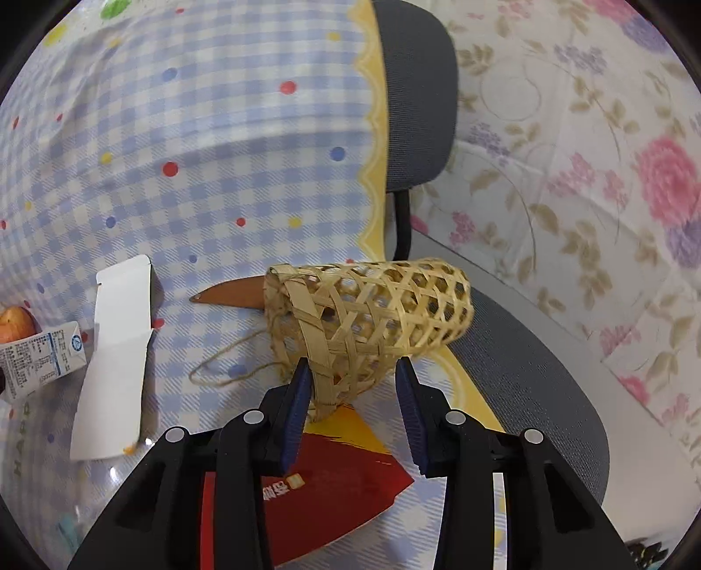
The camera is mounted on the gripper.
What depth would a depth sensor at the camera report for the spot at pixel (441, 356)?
around 20.5 cm
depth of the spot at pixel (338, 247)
around 29.4 cm
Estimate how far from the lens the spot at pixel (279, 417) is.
around 8.0 cm
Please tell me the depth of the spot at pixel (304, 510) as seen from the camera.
around 10.6 cm
